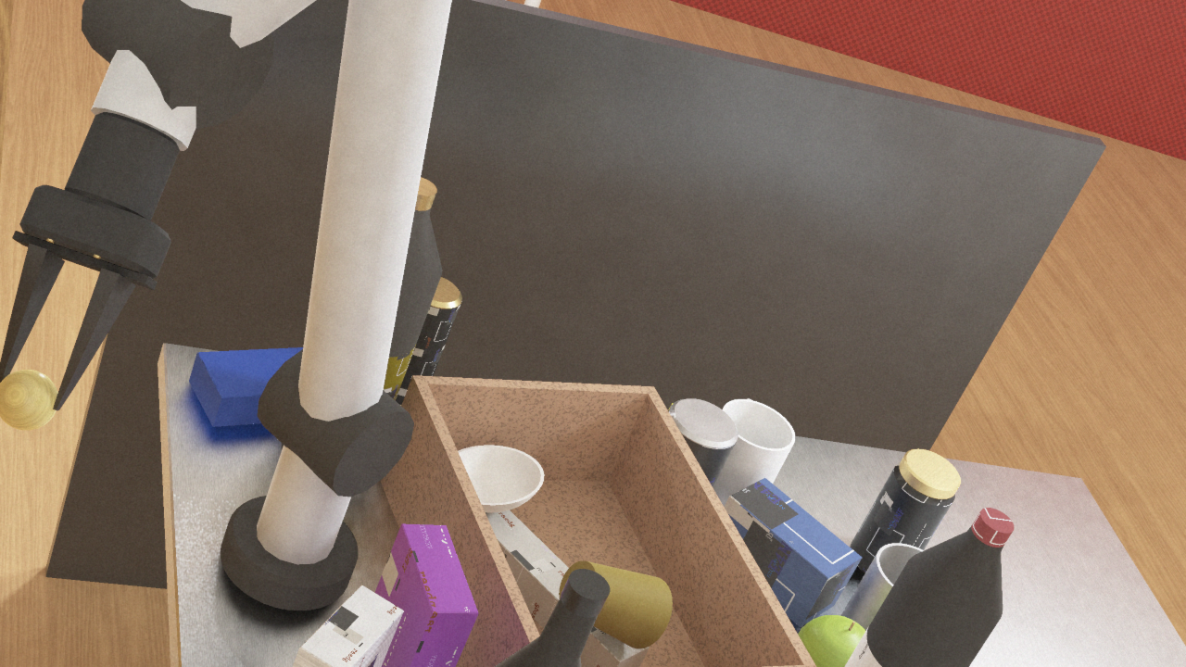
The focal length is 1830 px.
> Find the distance between the cup seen at (630, 605) and the camera.
Approximately 1.56 m.
> Which one's nearer, pixel (1083, 507) or pixel (313, 447)?
Pixel (313, 447).
> Based on this photo, what's the distance between pixel (1083, 507) and the ball seen at (27, 399)?
Approximately 1.37 m.
> What's the camera depth reading for the box seen at (792, 550)?
Approximately 1.77 m.
> From this vantage point, how far off is pixel (654, 629)?
Approximately 1.58 m.
> Work out how far the bottle seen at (941, 602) is from the camera's viewpoint.
Approximately 1.48 m.
